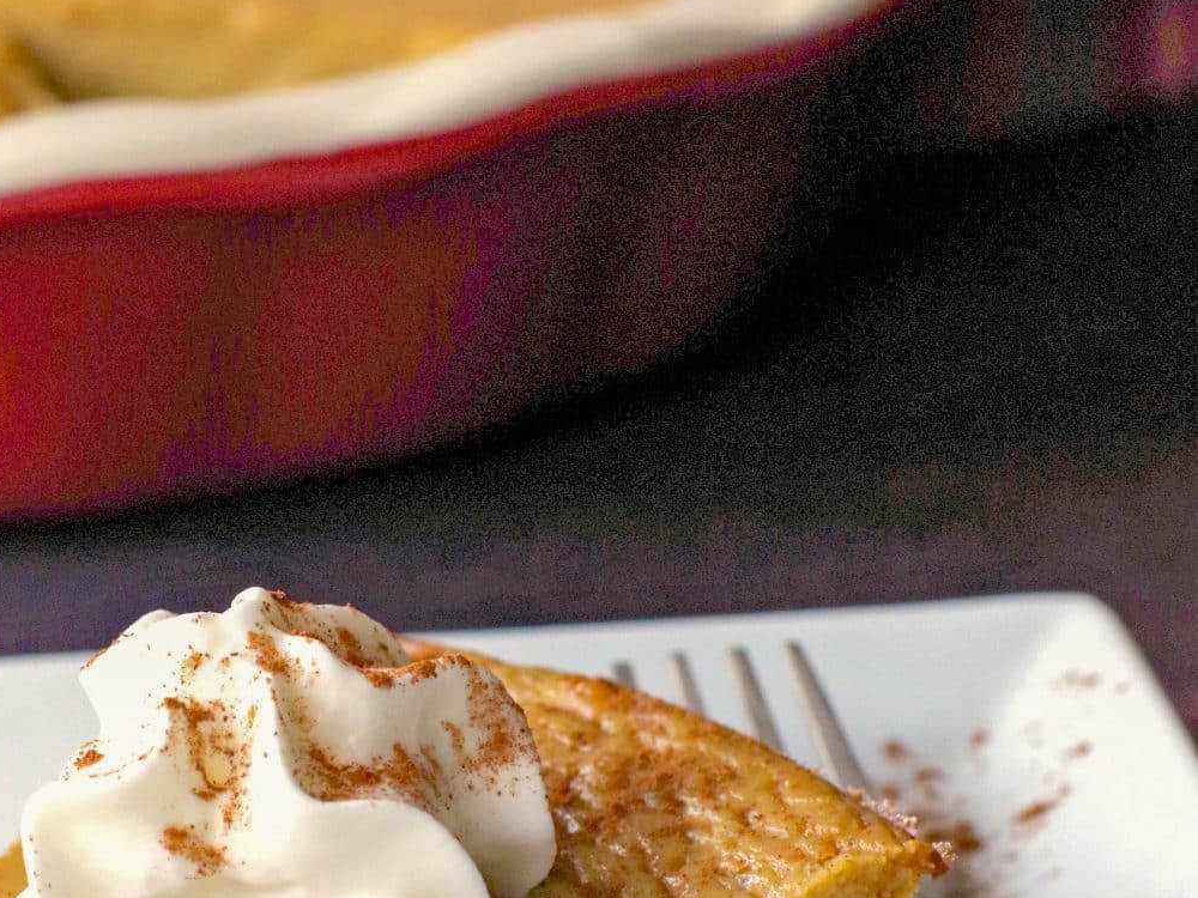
Input: The whipped cream dollop is how far from the camera? Give it in inches. Digits only.
Output: 15.0
Input: Pixel <1135, 721> is how far from the camera? Give it in inches. Digits only.
Output: 17.2
Input: Pixel <942, 775> is how far from the camera? Give it in inches. Digits only.
Output: 17.6
Input: Pixel <1038, 821> is how far from the camera? Give it in inches. Digits only.
Output: 17.0
Input: Pixel <243, 833> is how far from the camera? Give it in inches. Digits only.
Output: 15.1
Input: Using depth, how far is pixel <942, 775> from the whipped cream dollop located at <279, 817>? Give it in inches. Digits only.
Output: 3.8
Input: How far does pixel <243, 833> sit from pixel <1038, 821>? Give it in inches. Digits only.
Output: 3.7
